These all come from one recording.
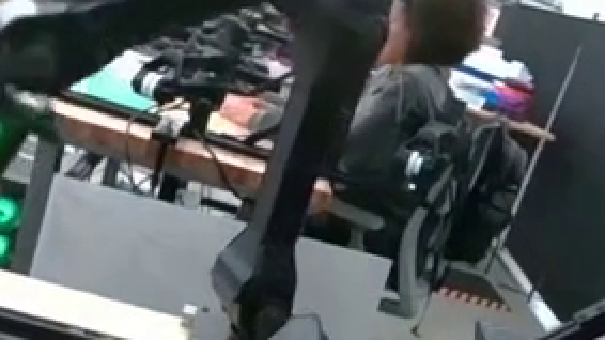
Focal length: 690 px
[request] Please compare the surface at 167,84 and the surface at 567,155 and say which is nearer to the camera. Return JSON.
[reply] {"estimate": "surface at 167,84"}
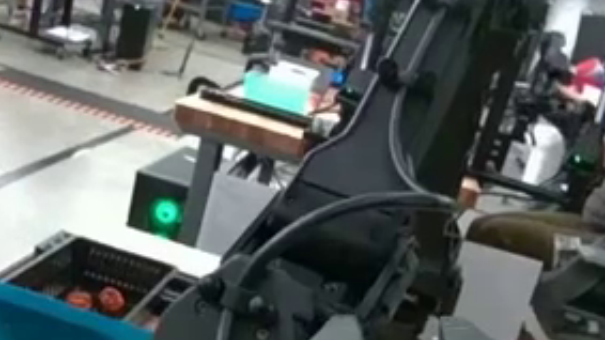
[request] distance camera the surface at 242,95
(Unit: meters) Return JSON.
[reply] {"estimate_m": 1.97}
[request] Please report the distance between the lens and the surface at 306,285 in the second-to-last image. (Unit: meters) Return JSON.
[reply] {"estimate_m": 1.65}
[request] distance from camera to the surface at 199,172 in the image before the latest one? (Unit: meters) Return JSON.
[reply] {"estimate_m": 1.68}
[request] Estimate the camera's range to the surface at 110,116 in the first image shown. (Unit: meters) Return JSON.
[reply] {"estimate_m": 1.71}
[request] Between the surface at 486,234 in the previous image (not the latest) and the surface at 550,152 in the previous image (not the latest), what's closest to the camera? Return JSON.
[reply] {"estimate": "surface at 486,234 in the previous image (not the latest)"}
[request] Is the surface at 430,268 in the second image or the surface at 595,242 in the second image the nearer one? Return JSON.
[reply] {"estimate": "surface at 430,268 in the second image"}
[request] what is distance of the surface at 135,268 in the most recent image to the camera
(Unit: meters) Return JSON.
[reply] {"estimate_m": 0.71}
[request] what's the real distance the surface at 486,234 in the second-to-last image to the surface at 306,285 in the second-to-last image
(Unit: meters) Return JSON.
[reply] {"estimate_m": 0.79}
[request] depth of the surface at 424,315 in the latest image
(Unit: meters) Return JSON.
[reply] {"estimate_m": 0.66}
